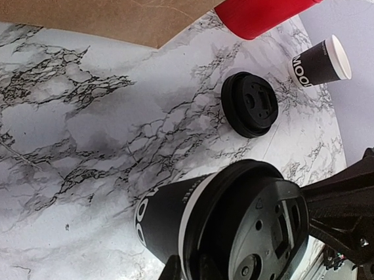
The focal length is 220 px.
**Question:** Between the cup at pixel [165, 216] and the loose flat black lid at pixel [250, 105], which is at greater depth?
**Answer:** The loose flat black lid.

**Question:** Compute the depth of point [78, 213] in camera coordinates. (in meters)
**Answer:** 0.159 m.

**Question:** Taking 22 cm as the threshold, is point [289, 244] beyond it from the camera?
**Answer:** No.

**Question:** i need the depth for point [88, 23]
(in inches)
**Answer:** 6.2 in.

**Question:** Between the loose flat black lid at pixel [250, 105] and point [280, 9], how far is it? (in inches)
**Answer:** 5.7 in.

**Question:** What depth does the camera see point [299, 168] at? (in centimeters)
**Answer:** 35.4 cm.

